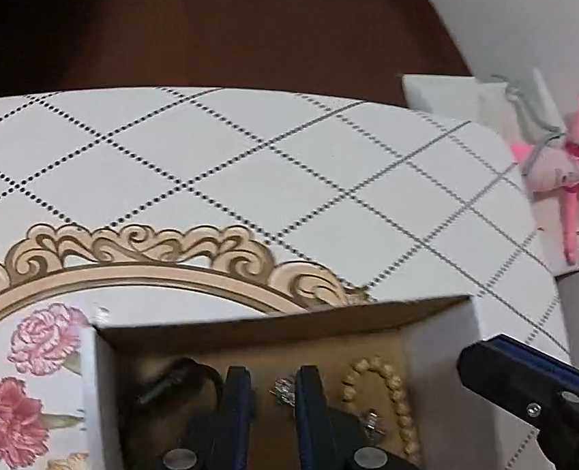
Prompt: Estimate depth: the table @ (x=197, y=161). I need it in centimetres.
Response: 25.8 cm

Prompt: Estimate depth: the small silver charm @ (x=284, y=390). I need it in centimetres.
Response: 21.7 cm

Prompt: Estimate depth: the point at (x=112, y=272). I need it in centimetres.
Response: 21.7 cm

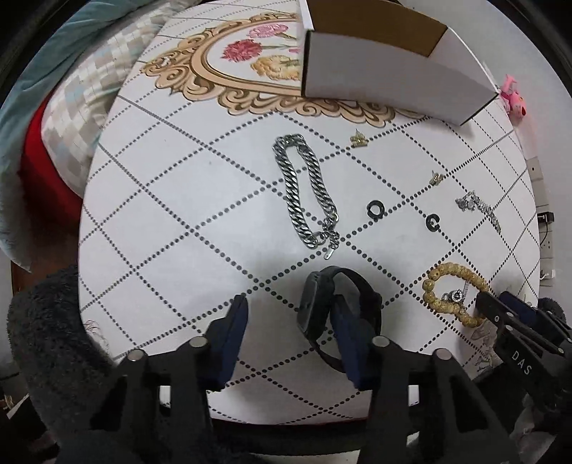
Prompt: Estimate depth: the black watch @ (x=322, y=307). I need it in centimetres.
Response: 11.6 cm

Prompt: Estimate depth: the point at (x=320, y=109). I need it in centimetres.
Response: 15.7 cm

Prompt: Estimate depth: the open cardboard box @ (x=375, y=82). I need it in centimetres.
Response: 13.3 cm

